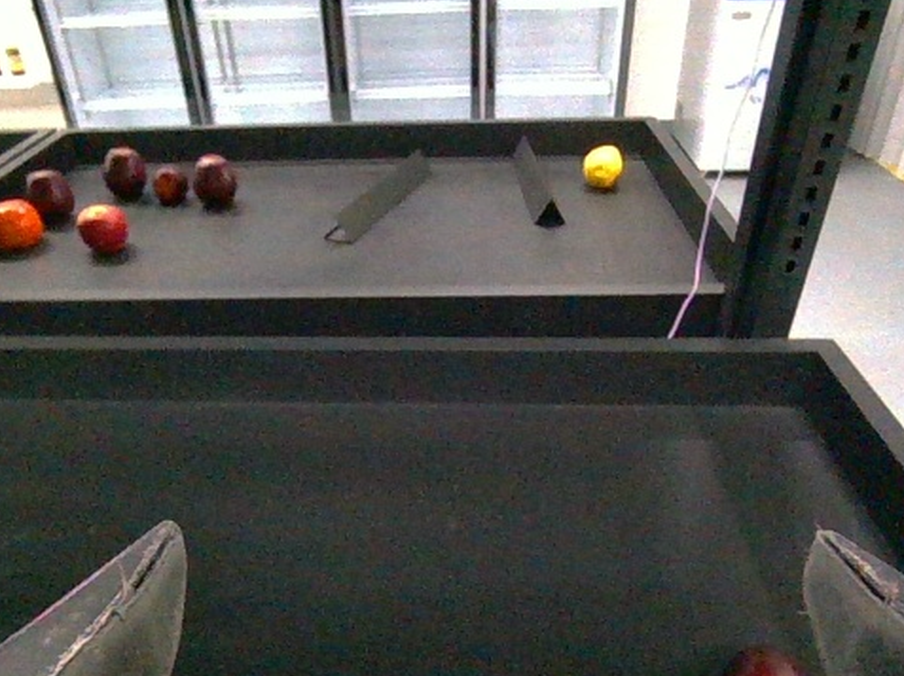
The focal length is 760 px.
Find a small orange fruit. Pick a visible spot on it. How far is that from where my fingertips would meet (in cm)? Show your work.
Where the fingertips would meet: at (492, 555), depth ≈ 10.0 cm
Small orange fruit: at (12, 226), depth ≈ 117.1 cm
Forward = object depth - fingertip depth = 117.1 - 10.0 = 107.1 cm
Right of the fingertips ≈ -66.5 cm
Down from the fingertips ≈ -27.3 cm
Total distance = √(forward² + right² + down²) = √(107.1² + (-66.5)² + (-27.3)²) = 129.0 cm
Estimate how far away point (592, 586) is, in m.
0.615
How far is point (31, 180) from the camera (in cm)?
126.2
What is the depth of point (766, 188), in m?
0.744
